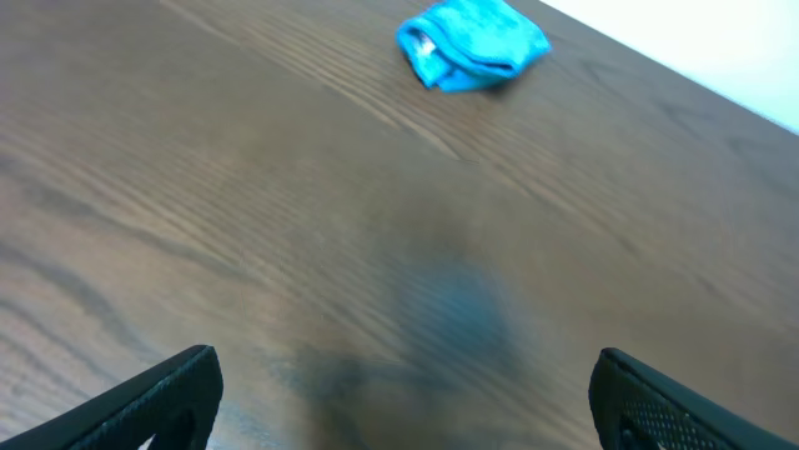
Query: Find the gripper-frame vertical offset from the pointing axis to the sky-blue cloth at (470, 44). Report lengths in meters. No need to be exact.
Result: 0.06 up
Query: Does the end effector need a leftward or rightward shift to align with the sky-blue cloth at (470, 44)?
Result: right
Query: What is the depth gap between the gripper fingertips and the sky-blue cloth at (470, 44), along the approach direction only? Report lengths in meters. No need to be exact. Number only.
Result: 0.34
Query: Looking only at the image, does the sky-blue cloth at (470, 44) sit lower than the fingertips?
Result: no
